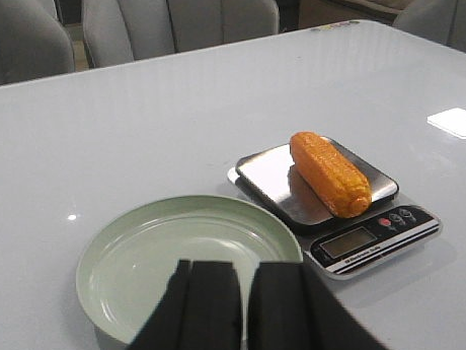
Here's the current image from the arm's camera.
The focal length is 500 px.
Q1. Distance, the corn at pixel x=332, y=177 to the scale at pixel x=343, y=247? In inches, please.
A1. 3 inches

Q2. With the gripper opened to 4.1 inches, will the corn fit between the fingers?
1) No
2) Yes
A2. 2)

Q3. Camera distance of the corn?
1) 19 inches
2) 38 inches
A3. 1)

